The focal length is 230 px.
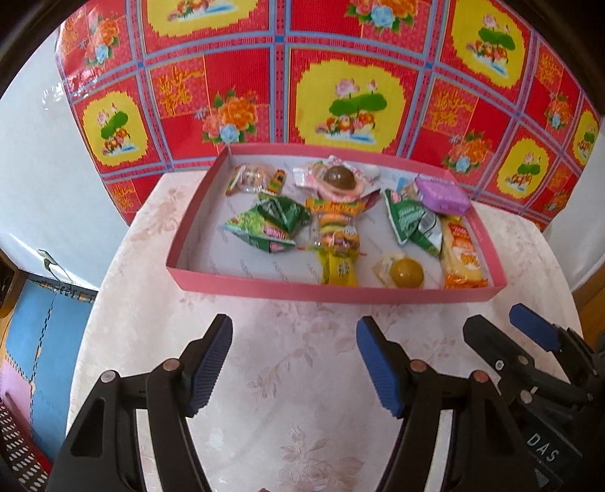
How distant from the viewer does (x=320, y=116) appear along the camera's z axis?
206 millimetres

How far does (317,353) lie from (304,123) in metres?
0.216

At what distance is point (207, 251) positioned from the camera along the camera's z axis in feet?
0.604

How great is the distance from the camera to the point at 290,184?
235 mm

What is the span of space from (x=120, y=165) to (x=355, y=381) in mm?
369

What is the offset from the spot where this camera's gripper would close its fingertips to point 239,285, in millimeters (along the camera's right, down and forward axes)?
(-34, -17, 15)

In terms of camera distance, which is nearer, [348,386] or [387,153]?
[348,386]

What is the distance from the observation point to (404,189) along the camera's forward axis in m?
0.226

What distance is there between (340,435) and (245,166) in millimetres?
244

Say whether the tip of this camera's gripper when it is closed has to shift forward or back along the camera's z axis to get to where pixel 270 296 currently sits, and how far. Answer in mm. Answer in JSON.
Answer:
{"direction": "forward", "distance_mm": 26}

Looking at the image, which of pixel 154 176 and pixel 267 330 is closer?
pixel 267 330

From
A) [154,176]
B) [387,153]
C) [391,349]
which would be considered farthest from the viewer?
[154,176]

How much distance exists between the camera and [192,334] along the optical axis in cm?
14.4

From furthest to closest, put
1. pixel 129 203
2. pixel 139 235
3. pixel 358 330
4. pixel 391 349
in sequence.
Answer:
pixel 129 203 > pixel 139 235 > pixel 358 330 > pixel 391 349

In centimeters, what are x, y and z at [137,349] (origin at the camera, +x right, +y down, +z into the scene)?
(-11.3, 6.6, 13.1)

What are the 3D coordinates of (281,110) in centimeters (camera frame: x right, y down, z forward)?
(-1.2, -15.1, 20.2)

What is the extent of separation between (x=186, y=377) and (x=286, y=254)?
0.130 m

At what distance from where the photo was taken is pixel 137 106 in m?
0.176

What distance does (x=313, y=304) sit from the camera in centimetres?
16.1

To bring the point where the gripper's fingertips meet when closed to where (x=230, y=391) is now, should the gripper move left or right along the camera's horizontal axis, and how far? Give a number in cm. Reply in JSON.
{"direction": "left", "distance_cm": 3.9}

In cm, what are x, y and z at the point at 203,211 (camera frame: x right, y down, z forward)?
(-8.1, -4.2, 19.7)

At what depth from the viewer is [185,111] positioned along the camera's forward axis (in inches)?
7.62

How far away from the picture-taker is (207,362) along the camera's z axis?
8.0 cm

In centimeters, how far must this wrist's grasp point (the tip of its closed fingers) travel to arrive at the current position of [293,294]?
2.4

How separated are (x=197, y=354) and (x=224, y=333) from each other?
0.024 m

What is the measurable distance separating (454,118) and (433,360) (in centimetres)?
25.0

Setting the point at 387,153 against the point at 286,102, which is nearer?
the point at 286,102
